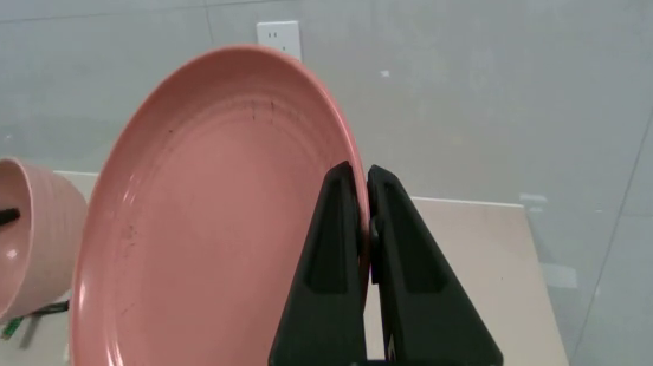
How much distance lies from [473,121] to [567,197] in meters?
0.24

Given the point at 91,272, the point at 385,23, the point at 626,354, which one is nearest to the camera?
the point at 91,272

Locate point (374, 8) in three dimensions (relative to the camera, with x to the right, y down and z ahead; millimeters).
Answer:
(78, -288, 645)

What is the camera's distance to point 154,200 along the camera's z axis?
0.625 feet

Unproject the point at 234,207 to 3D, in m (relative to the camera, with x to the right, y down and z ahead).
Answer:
(-0.039, 0.011, 0.167)

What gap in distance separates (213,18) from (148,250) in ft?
2.13

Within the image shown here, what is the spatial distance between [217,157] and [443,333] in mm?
132

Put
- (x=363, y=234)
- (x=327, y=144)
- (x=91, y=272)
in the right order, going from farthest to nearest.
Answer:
(x=91, y=272) > (x=327, y=144) > (x=363, y=234)

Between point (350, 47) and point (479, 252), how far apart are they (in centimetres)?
40.8

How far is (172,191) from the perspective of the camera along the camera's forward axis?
0.19m

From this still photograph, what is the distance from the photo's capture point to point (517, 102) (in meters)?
0.66

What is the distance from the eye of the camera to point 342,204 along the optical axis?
0.331 feet

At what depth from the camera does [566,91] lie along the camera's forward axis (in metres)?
0.63

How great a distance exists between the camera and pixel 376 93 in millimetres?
717

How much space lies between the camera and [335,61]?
70.8 centimetres

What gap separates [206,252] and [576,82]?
66.8 cm

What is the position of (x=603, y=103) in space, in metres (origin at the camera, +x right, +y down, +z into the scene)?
(0.453, -0.131, 0.626)

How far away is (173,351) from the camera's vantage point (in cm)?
17.0

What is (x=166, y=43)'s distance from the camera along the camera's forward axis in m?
0.78

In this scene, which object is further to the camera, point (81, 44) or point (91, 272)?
point (81, 44)

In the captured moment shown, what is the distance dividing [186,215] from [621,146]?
29.30 inches

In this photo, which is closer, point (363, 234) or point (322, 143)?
point (363, 234)

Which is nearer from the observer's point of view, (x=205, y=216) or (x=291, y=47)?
(x=205, y=216)
